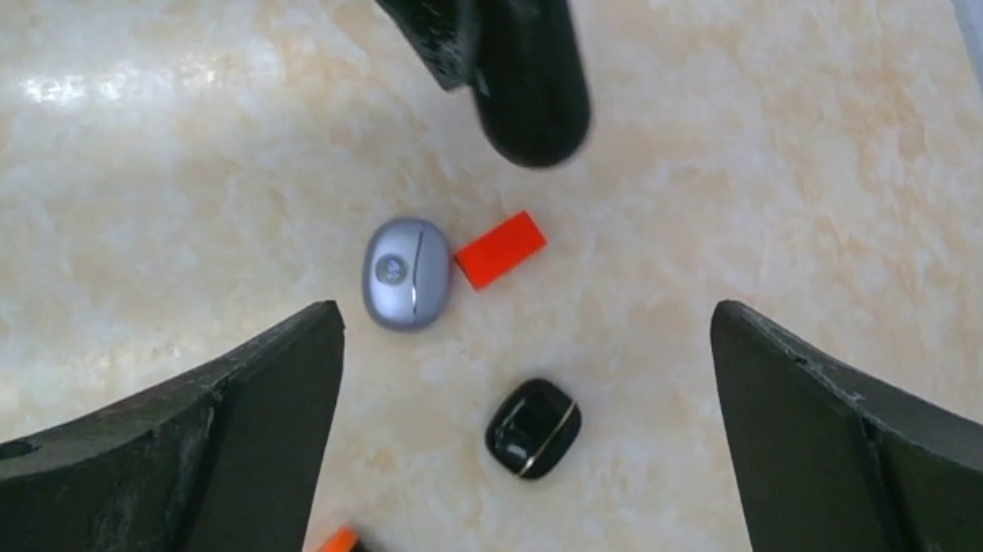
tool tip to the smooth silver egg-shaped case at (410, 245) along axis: 158 mm
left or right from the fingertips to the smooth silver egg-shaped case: left
